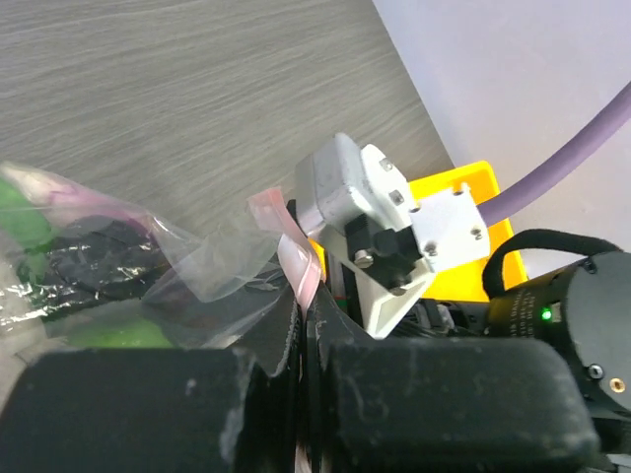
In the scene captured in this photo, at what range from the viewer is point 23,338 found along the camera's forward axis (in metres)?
0.258

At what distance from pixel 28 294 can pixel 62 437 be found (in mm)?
295

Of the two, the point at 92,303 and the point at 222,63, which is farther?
the point at 222,63

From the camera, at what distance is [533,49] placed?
53.0cm

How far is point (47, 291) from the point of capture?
0.269m

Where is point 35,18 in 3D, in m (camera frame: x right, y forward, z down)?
(-0.223, 0.304, -0.175)

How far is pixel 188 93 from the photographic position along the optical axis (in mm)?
374

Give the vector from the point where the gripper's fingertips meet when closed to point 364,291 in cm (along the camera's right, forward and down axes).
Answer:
(2.2, 0.3, 0.2)

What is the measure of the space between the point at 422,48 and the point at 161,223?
513 millimetres

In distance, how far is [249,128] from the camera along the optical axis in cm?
41.0

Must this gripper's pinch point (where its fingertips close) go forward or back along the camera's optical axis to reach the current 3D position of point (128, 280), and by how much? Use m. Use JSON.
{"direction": "forward", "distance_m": 0.143}

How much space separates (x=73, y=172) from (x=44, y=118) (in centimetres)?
4.6

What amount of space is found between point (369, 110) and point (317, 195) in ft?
1.468

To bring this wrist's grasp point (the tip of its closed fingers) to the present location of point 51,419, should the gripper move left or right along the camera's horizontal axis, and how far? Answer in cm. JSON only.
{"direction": "left", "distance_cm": 1.7}

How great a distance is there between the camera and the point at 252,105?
0.418 m

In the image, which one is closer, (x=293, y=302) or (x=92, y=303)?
(x=293, y=302)

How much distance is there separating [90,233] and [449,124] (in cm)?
55.8

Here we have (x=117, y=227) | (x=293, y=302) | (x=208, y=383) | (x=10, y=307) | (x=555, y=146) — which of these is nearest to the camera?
(x=208, y=383)

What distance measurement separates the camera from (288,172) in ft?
1.413

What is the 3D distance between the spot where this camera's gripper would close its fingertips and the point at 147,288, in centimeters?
19.3

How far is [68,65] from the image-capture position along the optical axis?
0.313 meters

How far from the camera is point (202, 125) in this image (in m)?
0.377

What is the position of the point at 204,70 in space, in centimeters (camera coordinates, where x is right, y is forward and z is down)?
(-11.3, 38.9, -17.0)

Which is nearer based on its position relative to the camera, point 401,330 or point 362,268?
point 362,268

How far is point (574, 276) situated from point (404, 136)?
1.553 ft

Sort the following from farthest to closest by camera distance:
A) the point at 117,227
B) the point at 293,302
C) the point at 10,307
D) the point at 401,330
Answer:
the point at 117,227 > the point at 10,307 > the point at 401,330 > the point at 293,302

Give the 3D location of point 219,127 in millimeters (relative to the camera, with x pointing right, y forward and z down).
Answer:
(-97, 388, -111)
